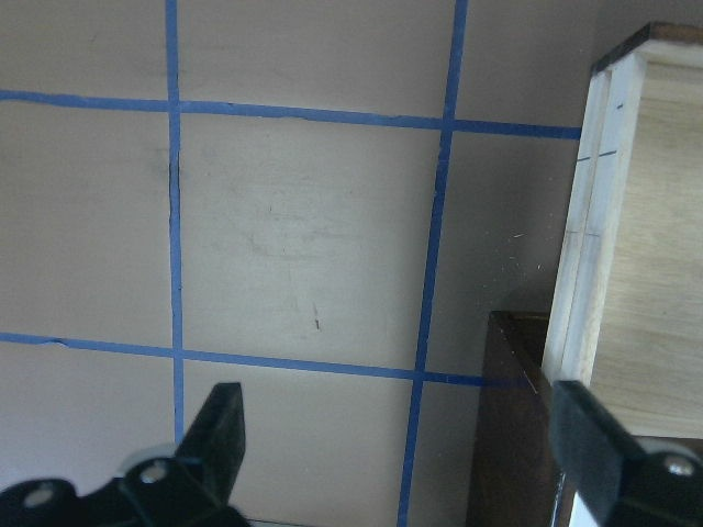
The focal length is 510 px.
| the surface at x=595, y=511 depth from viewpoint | 11.4 cm |
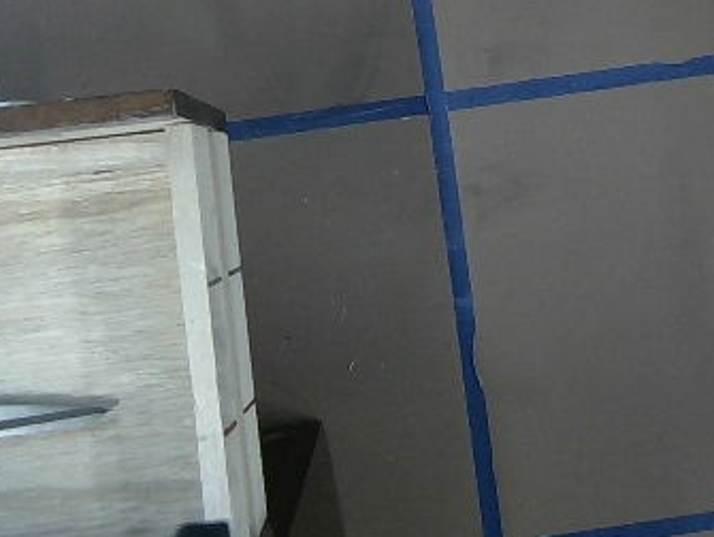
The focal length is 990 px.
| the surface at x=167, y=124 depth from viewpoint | 35.8 cm |
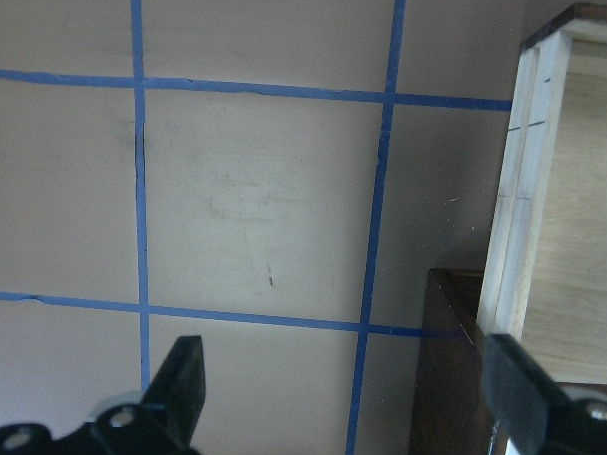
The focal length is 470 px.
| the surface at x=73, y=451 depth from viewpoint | 9.7 cm |
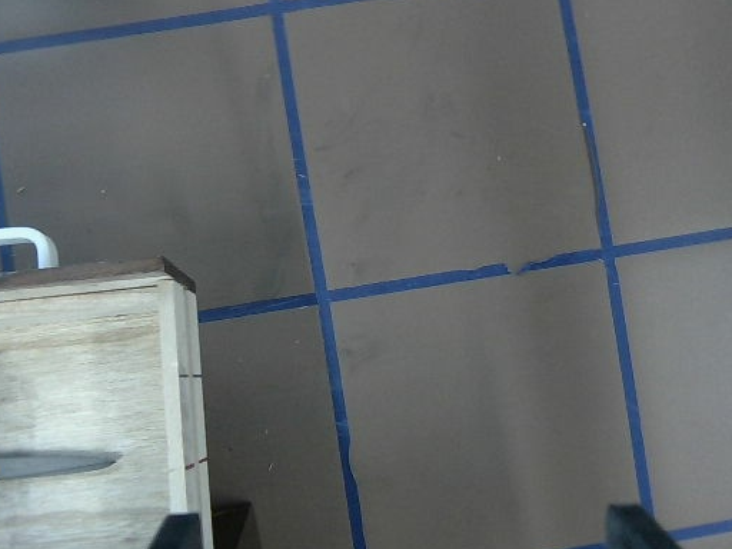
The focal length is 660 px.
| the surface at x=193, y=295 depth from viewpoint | 43.8 cm |
